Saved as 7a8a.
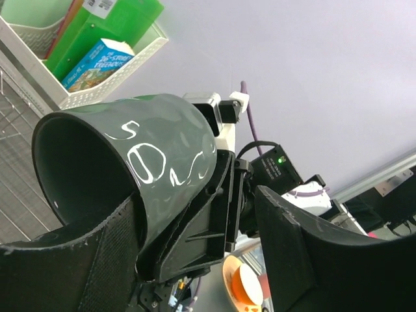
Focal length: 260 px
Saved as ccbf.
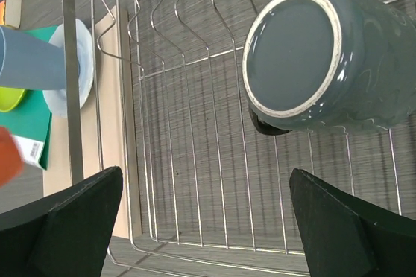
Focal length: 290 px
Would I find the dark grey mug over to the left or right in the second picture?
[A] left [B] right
[B]

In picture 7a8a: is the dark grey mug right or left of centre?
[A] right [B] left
[B]

